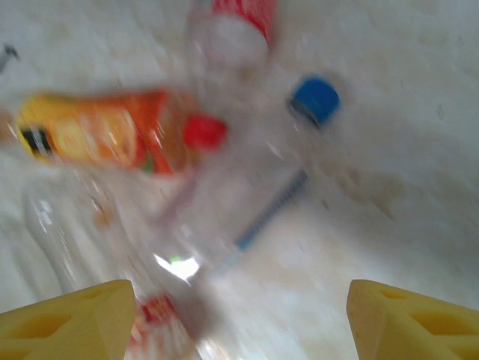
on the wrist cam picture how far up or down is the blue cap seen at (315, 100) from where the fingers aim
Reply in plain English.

About 38 mm up.

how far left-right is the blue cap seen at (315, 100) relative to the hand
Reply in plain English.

About 48 mm right, I think.

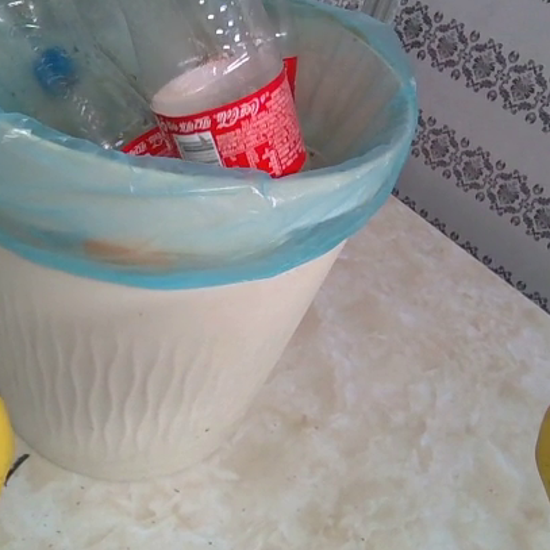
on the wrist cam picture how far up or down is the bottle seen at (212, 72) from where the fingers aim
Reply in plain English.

About 33 mm up.

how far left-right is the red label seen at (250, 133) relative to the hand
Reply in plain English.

About 11 mm left, I think.

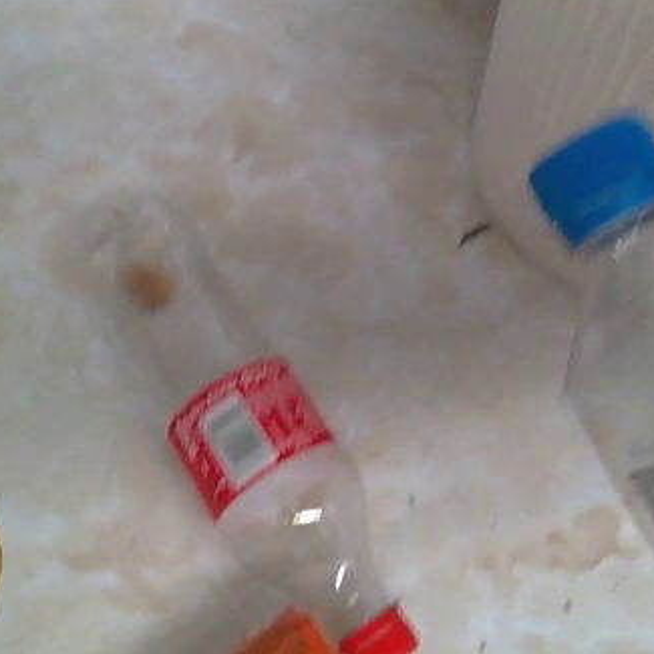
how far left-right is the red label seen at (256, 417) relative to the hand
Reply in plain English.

About 45 mm left, I think.

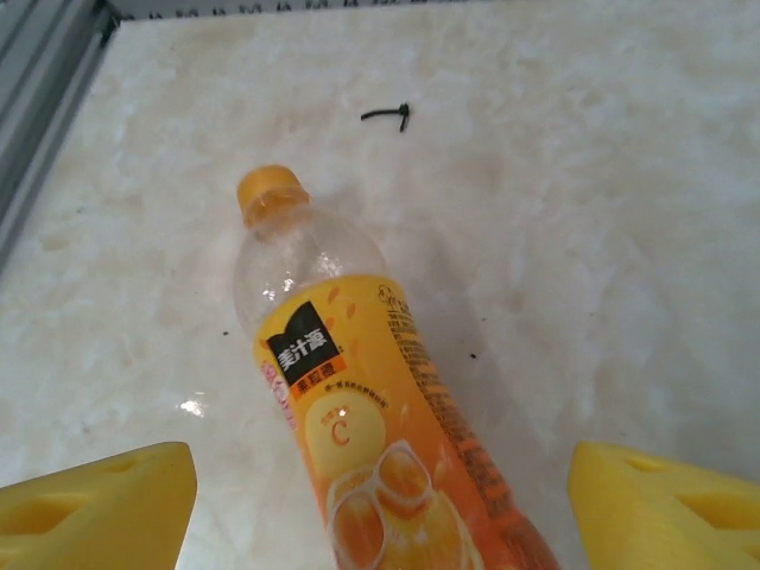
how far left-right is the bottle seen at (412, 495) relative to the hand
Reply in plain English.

About 8 mm right, I think.

